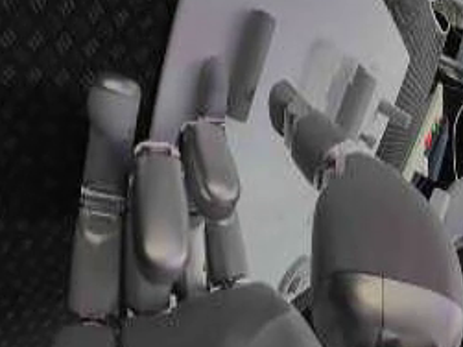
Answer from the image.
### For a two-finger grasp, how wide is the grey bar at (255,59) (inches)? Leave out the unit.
0.7

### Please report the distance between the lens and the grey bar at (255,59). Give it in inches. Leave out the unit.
5.1

